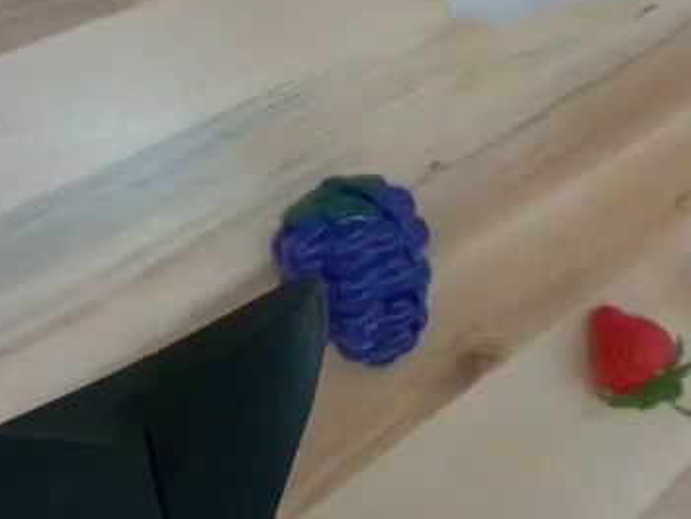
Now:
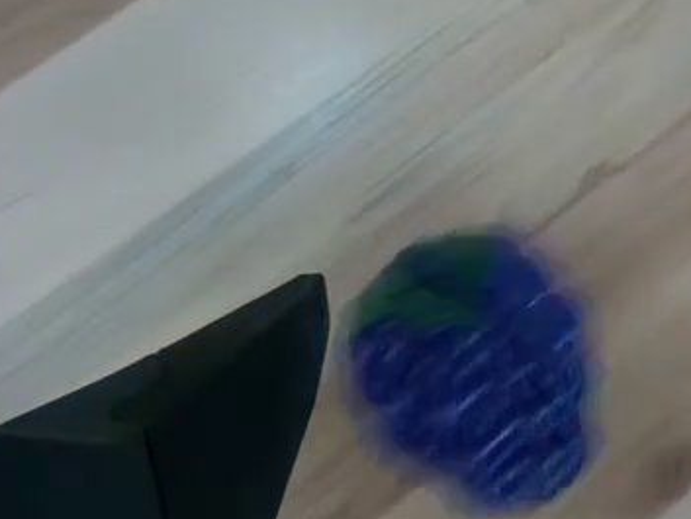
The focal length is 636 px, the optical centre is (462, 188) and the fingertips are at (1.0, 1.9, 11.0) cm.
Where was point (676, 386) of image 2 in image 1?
[478, 307]
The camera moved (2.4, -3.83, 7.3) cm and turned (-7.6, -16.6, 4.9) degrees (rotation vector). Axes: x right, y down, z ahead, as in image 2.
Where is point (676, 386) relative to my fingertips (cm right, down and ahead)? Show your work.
Match in image 1: (478, 307)
Lens distortion: small
Without the rotation = (478, 307) rotated by (7.6, 16.6, -4.9) degrees = (674, 215)
Disparity in y = 215 - 386 = -171 px
Pixels from centre = 215 - 188 = 27 px
Depth = (focal length × move down - pixels from centre × move ahead) / disparity = (636 × (-3.83) - 27 × 7.3) / (-171) = (-2435.88 - 197.1) / (-171) = -2632.98 / (-171) = 15.4 cm
Right of the camera = (x - centre x) × depth / focal length = (676 - 462) × 15.4 / 636 = 5.2 cm
Down from the camera = (y - centre y) × depth / focal length = (386 - 188) × 15.4 / 636 = 4.8 cm
From the fingertips = (right, down, depth) - fingertips = (5.2, 4.8, 15.4) - (1.0, 1.9, 11.0) = (4.2, 2.9, 4.4) cm
Between the fingers? no
